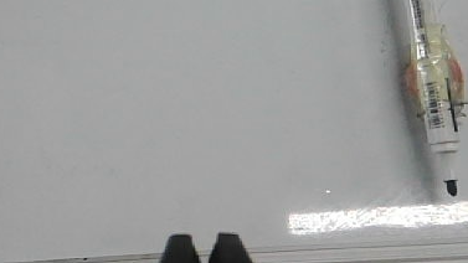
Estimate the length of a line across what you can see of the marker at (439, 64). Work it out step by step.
Actual size ~ 2.5 cm
Endpoints: (412, 68), (457, 63)
Apparent size = sqrt((457 - 412)**2 + (68 - 63)**2) = 45 px
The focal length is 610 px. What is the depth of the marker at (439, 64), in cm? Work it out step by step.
Distance = focal length * actual size / apparent size = 610 * 2.5 / 45 = 33.9 cm
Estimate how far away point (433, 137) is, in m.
0.31
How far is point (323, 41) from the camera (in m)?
0.35
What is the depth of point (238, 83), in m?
0.34
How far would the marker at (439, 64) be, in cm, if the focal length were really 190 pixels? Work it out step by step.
Distance = focal length * actual size / apparent size = 190 * 2.5 / 45 = 10.6 cm
